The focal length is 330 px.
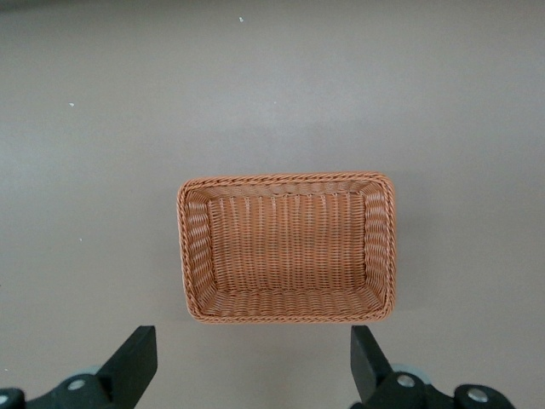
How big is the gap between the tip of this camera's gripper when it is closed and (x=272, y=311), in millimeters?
402

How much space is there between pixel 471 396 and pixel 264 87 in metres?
0.535

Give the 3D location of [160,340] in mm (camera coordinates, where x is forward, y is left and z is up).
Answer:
(623, 218, -251)

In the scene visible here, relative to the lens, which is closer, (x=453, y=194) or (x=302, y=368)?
(x=453, y=194)

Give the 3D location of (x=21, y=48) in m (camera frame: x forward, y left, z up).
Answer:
(0.573, 0.442, 0.279)

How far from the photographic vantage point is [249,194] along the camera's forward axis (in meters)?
0.570

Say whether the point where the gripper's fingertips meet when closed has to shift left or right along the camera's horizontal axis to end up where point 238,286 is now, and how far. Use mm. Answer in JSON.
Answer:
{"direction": "left", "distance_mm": 57}

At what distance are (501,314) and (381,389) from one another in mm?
616

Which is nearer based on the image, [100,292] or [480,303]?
[480,303]

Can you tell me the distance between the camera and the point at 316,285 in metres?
0.591

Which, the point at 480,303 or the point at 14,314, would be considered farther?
the point at 14,314

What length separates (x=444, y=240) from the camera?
569 mm

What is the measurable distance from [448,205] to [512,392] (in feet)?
1.193

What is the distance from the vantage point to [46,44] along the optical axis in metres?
0.569

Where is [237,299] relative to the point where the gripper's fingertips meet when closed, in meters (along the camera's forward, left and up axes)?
(0.419, 0.057, -0.099)

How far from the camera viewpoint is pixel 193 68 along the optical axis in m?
0.559

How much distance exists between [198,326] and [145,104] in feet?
1.356

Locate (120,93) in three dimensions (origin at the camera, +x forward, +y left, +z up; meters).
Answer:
(0.572, 0.270, 0.200)

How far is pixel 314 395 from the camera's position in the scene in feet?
2.025

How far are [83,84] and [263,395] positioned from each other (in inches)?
25.83

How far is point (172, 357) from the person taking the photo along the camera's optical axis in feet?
2.054

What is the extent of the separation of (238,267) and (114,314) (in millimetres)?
259

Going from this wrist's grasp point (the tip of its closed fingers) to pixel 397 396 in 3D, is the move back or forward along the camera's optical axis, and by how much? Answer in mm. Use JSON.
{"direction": "back", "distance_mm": 68}

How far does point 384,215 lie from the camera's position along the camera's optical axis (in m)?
0.518

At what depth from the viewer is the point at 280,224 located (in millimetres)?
580
